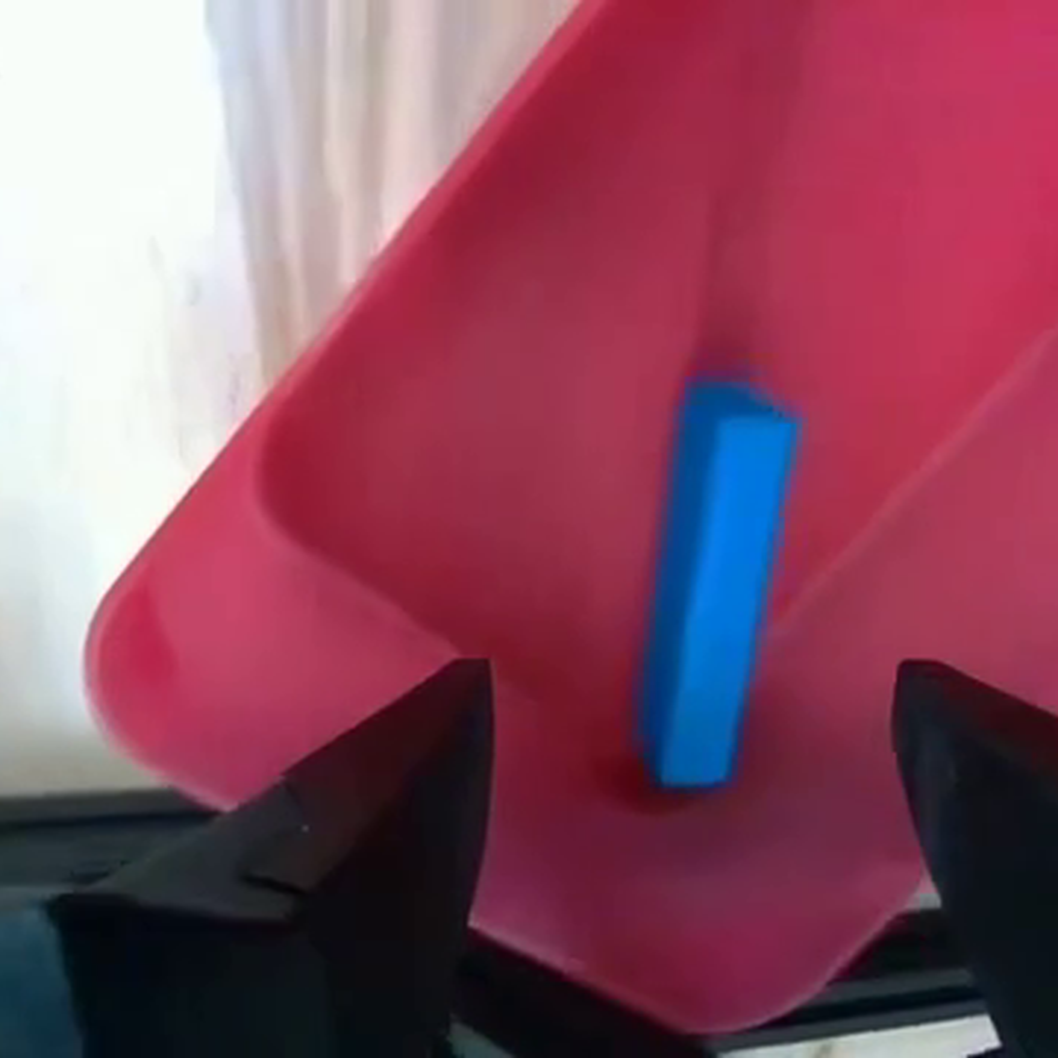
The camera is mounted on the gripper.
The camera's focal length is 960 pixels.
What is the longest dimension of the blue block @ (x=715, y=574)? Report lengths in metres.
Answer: About 0.08 metres, I think.
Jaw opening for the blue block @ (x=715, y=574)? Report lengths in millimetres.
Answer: About 21 millimetres across.
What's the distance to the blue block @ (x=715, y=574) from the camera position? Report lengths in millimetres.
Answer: The camera is 170 millimetres from the blue block @ (x=715, y=574).
